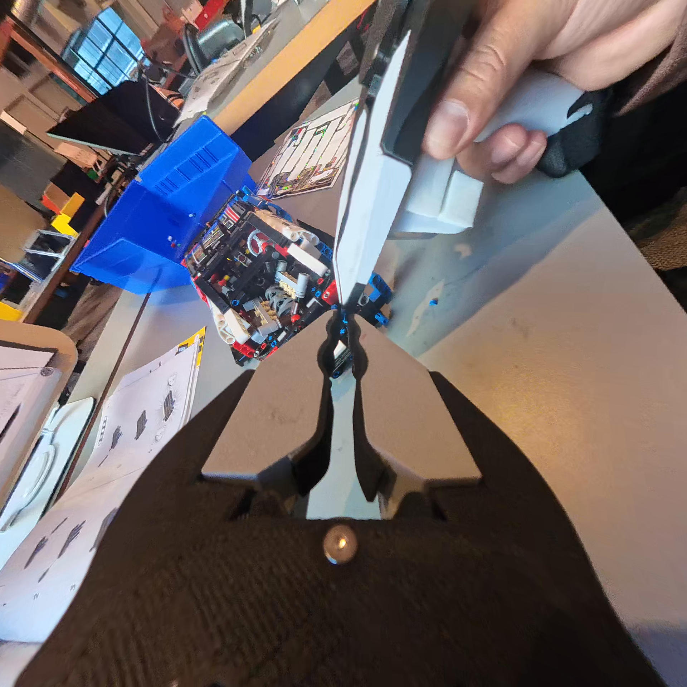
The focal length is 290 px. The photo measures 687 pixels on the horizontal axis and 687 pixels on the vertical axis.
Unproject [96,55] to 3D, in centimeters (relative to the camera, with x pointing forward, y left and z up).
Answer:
(468.6, 401.7, 468.0)

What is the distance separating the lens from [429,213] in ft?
0.413

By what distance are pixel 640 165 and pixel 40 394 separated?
1055mm

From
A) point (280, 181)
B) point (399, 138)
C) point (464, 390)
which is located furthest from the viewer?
point (280, 181)

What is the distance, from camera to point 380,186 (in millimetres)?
112

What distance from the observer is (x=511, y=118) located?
137mm

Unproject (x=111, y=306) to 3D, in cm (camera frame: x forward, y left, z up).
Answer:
(338.5, 272.9, 43.9)

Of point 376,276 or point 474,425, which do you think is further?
point 376,276

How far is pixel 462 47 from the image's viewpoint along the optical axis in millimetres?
108

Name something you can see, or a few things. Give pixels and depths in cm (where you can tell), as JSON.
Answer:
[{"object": "sticker sheet", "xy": [312, 156], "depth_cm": 38.7}, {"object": "table", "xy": [557, 371], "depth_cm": 12.9}, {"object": "blue bin", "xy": [160, 230], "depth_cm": 58.5}, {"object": "blue pin", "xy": [342, 331]}]

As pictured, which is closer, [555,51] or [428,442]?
[428,442]

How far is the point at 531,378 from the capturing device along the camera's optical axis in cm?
13.4

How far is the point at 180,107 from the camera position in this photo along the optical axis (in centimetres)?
78.9

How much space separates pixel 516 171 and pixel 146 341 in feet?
1.591

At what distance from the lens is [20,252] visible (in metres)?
1.424

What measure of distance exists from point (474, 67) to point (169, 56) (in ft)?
13.392

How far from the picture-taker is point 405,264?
0.686ft

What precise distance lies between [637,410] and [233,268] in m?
0.261
